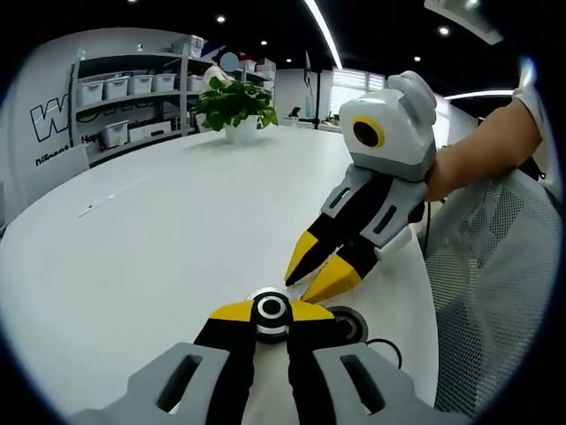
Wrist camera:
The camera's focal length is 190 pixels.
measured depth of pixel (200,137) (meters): 0.949
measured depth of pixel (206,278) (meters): 0.163
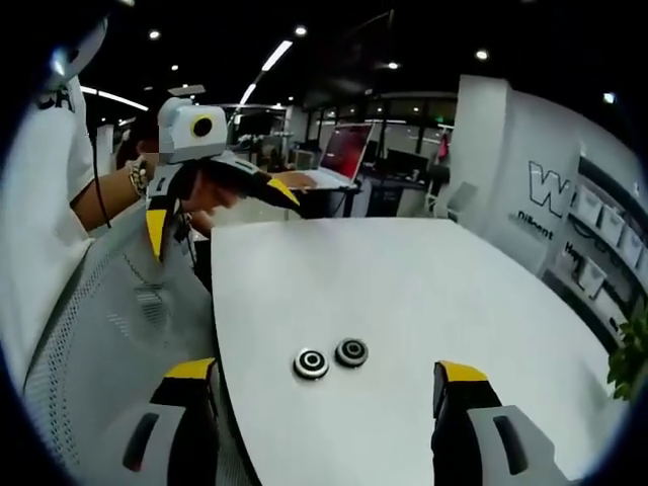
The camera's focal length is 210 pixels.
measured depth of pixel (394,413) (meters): 0.202
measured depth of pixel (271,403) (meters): 0.199
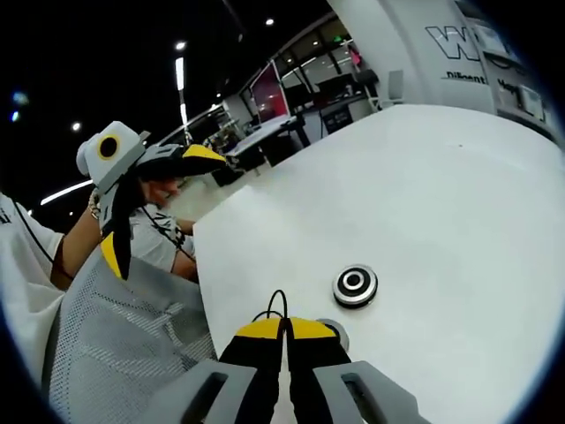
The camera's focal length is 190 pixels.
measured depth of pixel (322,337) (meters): 0.077
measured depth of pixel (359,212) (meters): 0.254
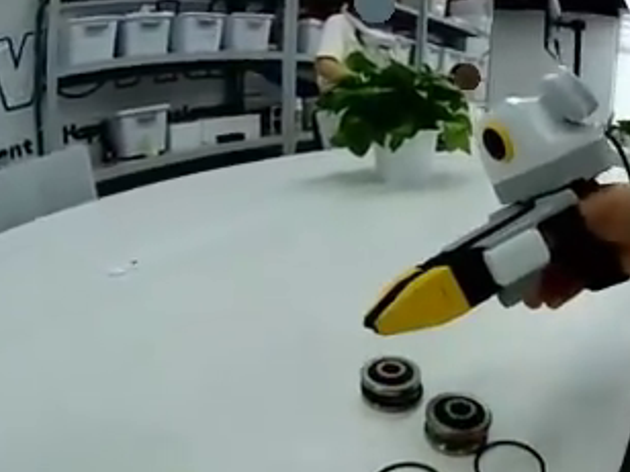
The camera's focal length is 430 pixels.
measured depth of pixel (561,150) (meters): 0.215
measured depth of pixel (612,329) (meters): 0.338
